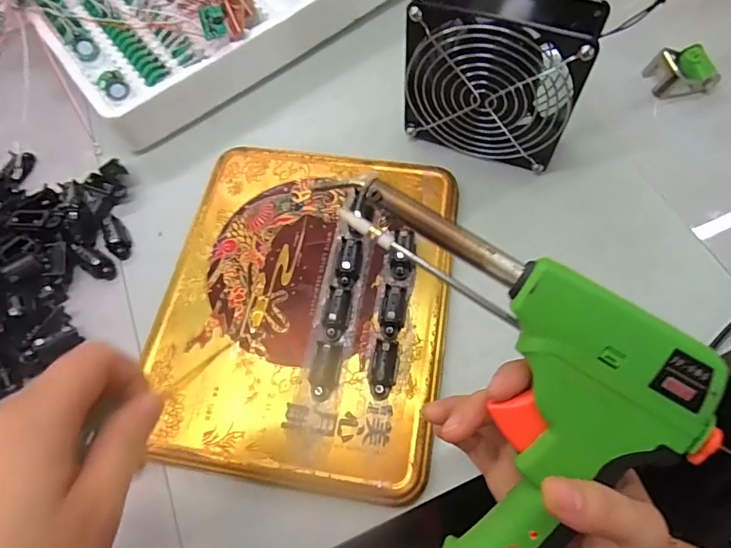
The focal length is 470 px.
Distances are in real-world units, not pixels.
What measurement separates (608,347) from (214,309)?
244mm

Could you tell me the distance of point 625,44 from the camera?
16.32 inches

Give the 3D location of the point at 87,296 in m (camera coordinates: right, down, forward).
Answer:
(-0.204, 0.017, 0.348)

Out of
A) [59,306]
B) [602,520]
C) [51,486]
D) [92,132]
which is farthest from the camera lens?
[92,132]

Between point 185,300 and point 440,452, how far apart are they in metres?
0.20

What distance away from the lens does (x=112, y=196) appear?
0.38 m

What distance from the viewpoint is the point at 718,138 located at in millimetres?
383

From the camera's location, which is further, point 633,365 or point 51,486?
point 633,365

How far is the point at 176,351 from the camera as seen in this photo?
12.39 inches

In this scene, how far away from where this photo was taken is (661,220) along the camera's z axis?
0.34 meters

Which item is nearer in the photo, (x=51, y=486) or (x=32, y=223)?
(x=51, y=486)

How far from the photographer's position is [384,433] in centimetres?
28.0

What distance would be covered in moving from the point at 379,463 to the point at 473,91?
0.826ft

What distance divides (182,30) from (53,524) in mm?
402

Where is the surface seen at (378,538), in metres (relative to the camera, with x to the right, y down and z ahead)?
(0.012, 0.241, 0.426)

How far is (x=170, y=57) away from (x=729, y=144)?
18.75 inches

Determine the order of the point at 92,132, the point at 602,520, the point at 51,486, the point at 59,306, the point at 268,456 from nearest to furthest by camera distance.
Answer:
the point at 51,486, the point at 602,520, the point at 268,456, the point at 59,306, the point at 92,132

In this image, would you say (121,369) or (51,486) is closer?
(51,486)

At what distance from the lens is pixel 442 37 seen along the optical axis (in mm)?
298

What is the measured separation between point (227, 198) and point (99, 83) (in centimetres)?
16.1

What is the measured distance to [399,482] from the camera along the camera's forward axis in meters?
0.27

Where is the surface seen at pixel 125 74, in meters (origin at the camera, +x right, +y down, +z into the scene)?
(-0.204, -0.170, 0.403)

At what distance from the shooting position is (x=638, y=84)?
1.332 ft
